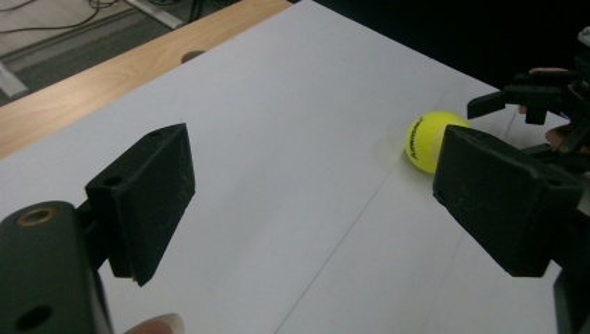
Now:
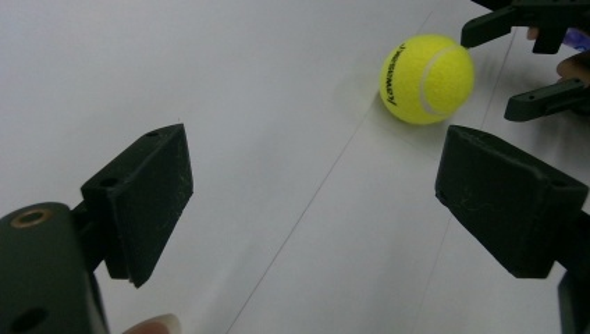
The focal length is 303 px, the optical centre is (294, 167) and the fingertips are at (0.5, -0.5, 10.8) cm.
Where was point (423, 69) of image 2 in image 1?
[436, 135]
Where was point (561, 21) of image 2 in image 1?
[541, 102]
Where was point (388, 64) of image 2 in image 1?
[411, 130]
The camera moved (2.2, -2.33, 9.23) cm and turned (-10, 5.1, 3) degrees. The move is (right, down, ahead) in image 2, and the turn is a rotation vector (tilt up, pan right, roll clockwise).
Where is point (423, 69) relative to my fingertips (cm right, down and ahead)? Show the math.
Match in image 1: (436, 135)
Lens distortion: small
Without the rotation = (436, 135) rotated by (10, -5.1, -3) degrees = (405, 75)
Shift in x = 405 - 423 = -18 px
Pixels from centre = 405 - 294 = 111 px
Depth = (focal length × move right - pixels from centre × move ahead) / shift = (303 × 2.2 - 111 × 9.23) / (-18) = (666.6 - 1024.53) / (-18) = -357.93 / (-18) = 19.9 cm
Right of the camera = (x - centre x) × depth / focal length = (423 - 294) × 19.9 / 303 = 8.5 cm
Down from the camera = (y - centre y) × depth / focal length = (69 - 167) × 19.9 / 303 = -6.4 cm
From the fingertips = (right, down, depth) - fingertips = (8.5, -6.4, 19.9) - (0.5, -0.5, 10.8) = (8.0, -5.9, 9.1) cm
Between the fingers? no
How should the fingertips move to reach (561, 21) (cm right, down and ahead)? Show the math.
Match in image 1: (541, 102)
Lens distortion: small
Without the rotation = (541, 102) rotated by (10, -5.1, -3) degrees = (506, 38)
Shift in x = 506 - 561 = -55 px
Pixels from centre = 506 - 294 = 212 px
Depth = (focal length × move right - pixels from centre × move ahead) / shift = (303 × 2.2 - 212 × 9.23) / (-55) = (666.6 - 1956.76) / (-55) = -1290.16 / (-55) = 23.5 cm
Right of the camera ≈ 20.9 cm
Down from the camera ≈ -11.4 cm
From the fingertips = (right, down, depth) - fingertips = (20.9, -11.4, 23.5) - (0.5, -0.5, 10.8) = (20.4, -10.9, 12.7) cm
Between the fingers? no
